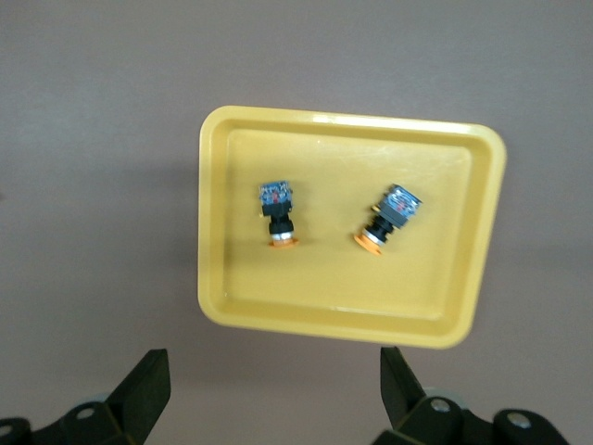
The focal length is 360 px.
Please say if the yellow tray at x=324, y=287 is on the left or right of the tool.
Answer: right
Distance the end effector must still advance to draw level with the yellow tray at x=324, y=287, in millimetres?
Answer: 292 millimetres
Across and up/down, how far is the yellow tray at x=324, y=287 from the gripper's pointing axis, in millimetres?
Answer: right 47 millimetres, down 56 millimetres
